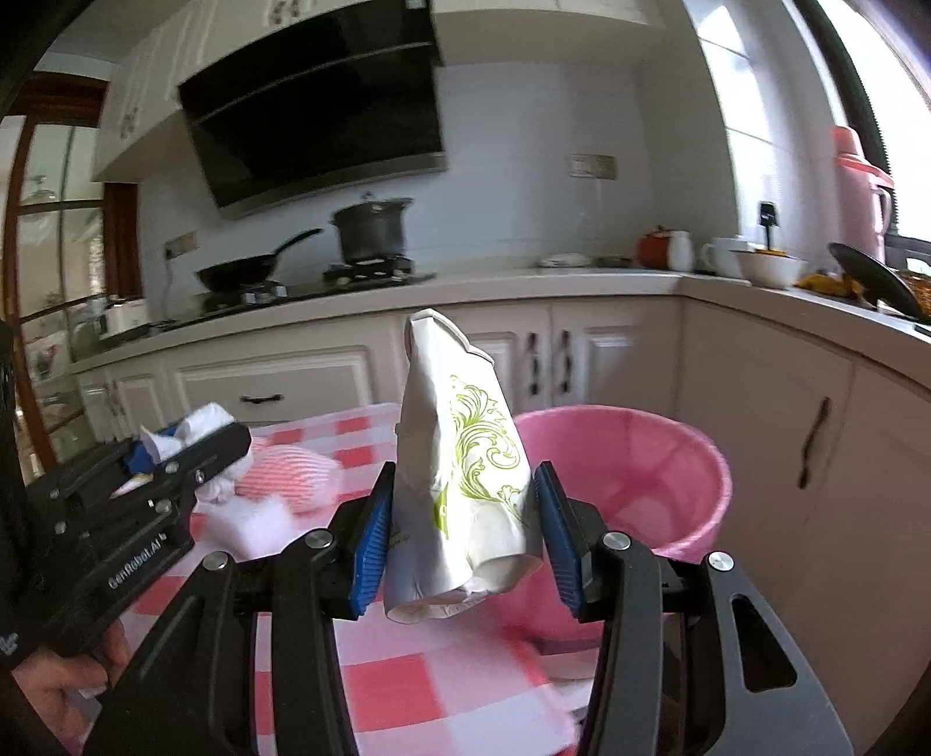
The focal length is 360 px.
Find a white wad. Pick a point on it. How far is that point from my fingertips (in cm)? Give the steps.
Where the fingertips would meet: at (472, 483), depth: about 12.9 cm
White wad: at (464, 539), depth: about 8.5 cm
Ahead = object depth - fingertip depth = 8.5 - 12.9 = -4.4 cm
Right of the fingertips: about -0.2 cm
Down from the fingertips: about 0.3 cm
Distance = sqrt(ahead^2 + right^2 + down^2) = sqrt((-4.4)^2 + (-0.2)^2 + 0.3^2) = 4.4 cm
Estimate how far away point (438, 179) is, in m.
1.093
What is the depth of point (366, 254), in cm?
86.7
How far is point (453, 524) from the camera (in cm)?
8.5
